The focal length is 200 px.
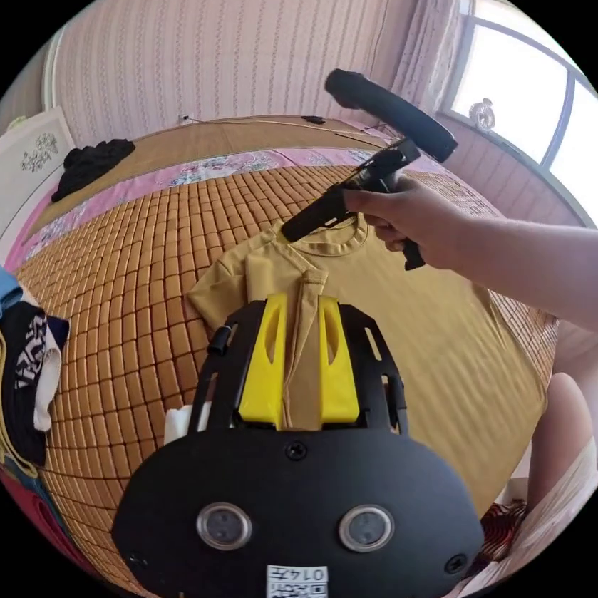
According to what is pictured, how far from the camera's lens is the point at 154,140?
2.441 ft

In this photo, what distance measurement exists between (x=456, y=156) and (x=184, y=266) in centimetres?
200.4

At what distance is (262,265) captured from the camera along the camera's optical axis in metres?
0.288

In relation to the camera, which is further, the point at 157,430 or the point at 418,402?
the point at 418,402

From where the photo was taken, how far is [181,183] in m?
0.431

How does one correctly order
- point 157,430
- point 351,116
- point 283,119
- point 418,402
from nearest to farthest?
point 157,430 → point 418,402 → point 283,119 → point 351,116

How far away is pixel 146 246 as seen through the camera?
0.965ft

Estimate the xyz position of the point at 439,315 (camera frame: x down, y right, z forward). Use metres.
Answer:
(0.027, 0.224, 0.274)

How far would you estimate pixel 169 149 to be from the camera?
2.025 ft

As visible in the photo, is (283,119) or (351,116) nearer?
(283,119)

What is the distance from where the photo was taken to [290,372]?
214 mm

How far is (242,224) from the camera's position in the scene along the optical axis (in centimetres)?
34.6

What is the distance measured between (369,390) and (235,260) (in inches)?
10.35

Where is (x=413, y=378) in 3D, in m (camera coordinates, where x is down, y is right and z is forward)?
(0.100, 0.142, 0.217)

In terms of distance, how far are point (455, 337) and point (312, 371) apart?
233 millimetres

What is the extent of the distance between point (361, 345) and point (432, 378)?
21.4cm

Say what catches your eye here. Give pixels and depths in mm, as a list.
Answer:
- yellow short sleeve (401,329): 256 mm

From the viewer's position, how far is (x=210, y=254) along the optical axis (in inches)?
11.67
